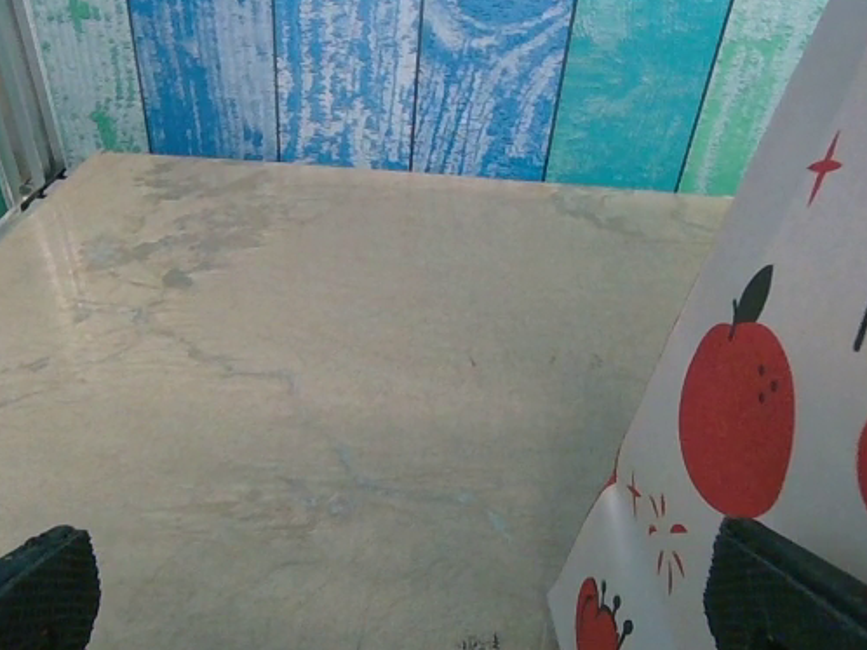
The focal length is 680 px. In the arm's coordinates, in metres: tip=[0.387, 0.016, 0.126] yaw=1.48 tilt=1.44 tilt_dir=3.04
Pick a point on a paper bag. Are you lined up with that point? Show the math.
Paper bag: pixel (796, 410)
Spot straight below the gripper: below the image
Error right in the image ~ 0.060 m
Error up in the image ~ 0.018 m
Image right, in the arm's axes = (cos(yaw), sin(yaw)) = (cos(1.48), sin(1.48)) = (0.091, 0.996)
Image up, in the arm's axes = (-sin(yaw), cos(yaw)) = (-0.996, 0.091)
Move = error right * image right + error up * image up = 0.060 * (0.091, 0.996) + 0.018 * (-0.996, 0.091) = (-0.012, 0.061) m
Target = tip + move = (0.387, 0.016) + (-0.012, 0.061) = (0.375, 0.077) m
Length of the move = sqrt((-0.012)**2 + 0.061**2) = 0.062 m
Lined up (within 0.02 m)? 0.062 >= 0.02, so no
